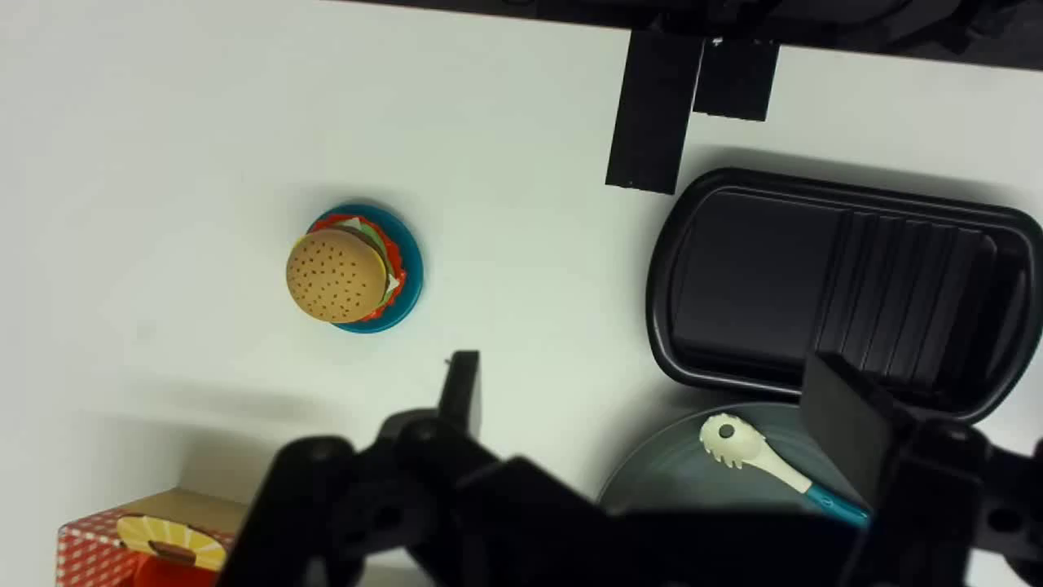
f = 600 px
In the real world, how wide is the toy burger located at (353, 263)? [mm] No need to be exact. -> I'd say 95 mm.
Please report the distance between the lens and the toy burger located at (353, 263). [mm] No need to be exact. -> The camera is 397 mm from the toy burger located at (353, 263).
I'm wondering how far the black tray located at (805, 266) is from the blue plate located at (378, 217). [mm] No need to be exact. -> Around 314 mm.
